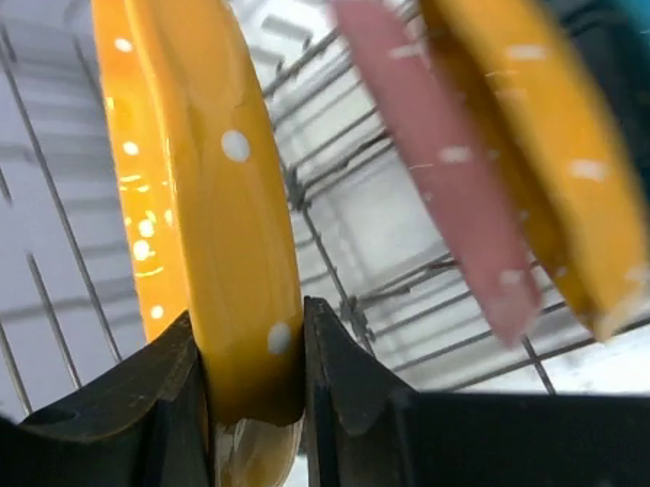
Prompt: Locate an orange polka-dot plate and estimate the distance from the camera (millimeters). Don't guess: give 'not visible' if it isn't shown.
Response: (195, 179), 101 mm

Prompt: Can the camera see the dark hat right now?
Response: nope

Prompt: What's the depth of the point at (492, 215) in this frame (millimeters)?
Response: Roughly 205 mm.

